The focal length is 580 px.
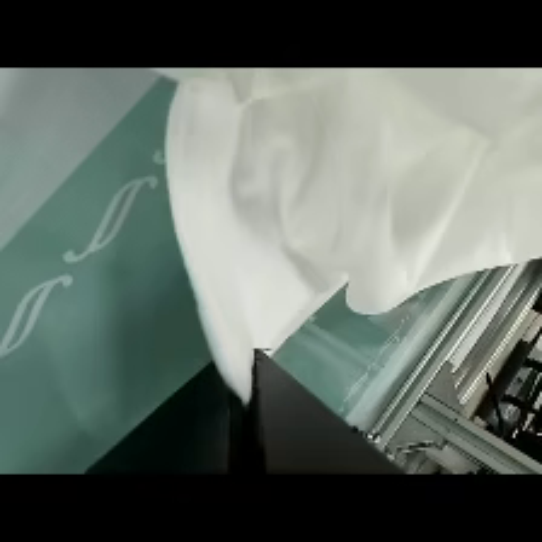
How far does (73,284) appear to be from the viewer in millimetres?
153

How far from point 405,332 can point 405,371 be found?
48 mm

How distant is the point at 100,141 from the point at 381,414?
0.32m

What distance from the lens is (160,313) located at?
18.4cm

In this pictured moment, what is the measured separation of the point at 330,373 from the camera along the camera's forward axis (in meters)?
0.31

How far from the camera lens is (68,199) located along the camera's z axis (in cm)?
14.0

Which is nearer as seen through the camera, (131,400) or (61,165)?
(61,165)

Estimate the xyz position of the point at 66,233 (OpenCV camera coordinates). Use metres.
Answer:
(-0.046, -0.012, 0.144)

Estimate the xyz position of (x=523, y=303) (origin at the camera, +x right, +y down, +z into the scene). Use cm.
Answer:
(25.2, 2.2, 54.0)

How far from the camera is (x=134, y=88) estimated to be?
14.1cm

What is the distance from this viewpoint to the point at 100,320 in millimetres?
166

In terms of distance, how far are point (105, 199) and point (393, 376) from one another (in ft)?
0.94

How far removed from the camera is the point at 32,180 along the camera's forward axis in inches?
5.17

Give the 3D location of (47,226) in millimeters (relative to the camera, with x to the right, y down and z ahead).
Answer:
(-49, -13, 139)

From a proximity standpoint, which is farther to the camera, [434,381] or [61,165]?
[434,381]

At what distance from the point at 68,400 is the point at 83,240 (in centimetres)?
5.1

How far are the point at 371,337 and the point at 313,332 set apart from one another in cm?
6.8

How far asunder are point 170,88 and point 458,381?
1.494ft

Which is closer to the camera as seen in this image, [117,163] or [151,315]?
[117,163]

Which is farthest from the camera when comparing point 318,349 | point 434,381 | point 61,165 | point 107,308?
point 434,381

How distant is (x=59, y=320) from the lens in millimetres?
154

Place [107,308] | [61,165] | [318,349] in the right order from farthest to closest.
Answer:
[318,349], [107,308], [61,165]

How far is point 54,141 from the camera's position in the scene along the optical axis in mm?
131
